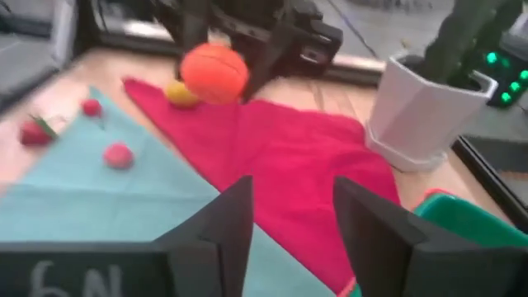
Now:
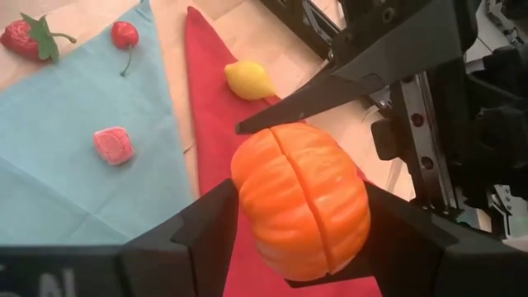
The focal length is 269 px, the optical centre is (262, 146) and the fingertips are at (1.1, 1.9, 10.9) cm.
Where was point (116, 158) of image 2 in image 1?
[123, 160]
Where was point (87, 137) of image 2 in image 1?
[99, 162]
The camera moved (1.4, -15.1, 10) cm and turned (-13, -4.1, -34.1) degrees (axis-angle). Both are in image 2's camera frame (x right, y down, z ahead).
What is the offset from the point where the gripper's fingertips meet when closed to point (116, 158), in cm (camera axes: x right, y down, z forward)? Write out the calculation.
Match in image 1: (123, 160)
Lens distortion: small
Corrected for the turn = (123, 160) rotated by (13, 4.1, 34.1) degrees = (174, 26)
Disparity in y = 26 - 158 = -132 px
Pixels from centre = 26 - 146 = -120 px
Depth = (focal length * move down - pixels from centre * move ahead) / disparity = (269 * (-15.1) - (-120) * 10) / (-132) = (-4061.9 - (-1200)) / (-132) = -2861.9 / (-132) = 21.7 cm
Right of the camera = (x - centre x) * depth / focal length = (116 - 262) * 21.7 / 269 = -11.8 cm
Down from the camera = (y - centre y) * depth / focal length = (158 - 146) * 21.7 / 269 = 1.0 cm
From the fingertips = (right, down, depth) - fingertips = (-11.8, 1.0, 21.7) - (1.1, 1.9, 10.9) = (-12.9, -0.9, 10.8) cm
Between the fingers? no
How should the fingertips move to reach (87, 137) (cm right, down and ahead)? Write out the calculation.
Match in image 1: (99, 162)
Lens distortion: small
Corrected for the turn = (99, 162) rotated by (13, 4.1, 34.1) degrees = (153, 14)
Disparity in y = 14 - 137 = -123 px
Pixels from centre = 14 - 146 = -132 px
Depth = (focal length * move down - pixels from centre * move ahead) / disparity = (269 * (-15.1) - (-132) * 10) / (-123) = (-4061.9 - (-1320)) / (-123) = -2741.9 / (-123) = 22.3 cm
Right of the camera ≈ -14.7 cm
Down from the camera ≈ -0.8 cm
From the fingertips = (right, down, depth) - fingertips = (-14.7, -0.8, 22.3) - (1.1, 1.9, 10.9) = (-15.8, -2.7, 11.4) cm
Between the fingers? no
